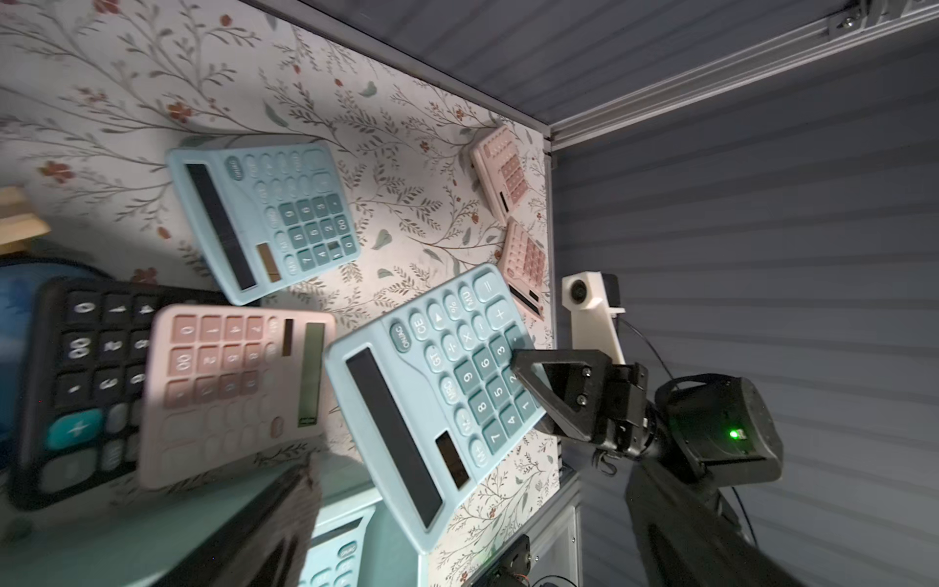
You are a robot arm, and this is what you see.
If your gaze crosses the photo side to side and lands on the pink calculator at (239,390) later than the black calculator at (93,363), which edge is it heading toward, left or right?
Right

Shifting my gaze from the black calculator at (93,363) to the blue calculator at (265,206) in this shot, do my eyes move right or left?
Right

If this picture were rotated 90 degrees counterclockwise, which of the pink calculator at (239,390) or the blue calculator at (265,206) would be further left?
The blue calculator

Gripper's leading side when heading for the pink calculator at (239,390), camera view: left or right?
Left

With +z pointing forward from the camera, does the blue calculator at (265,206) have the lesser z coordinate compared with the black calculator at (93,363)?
No

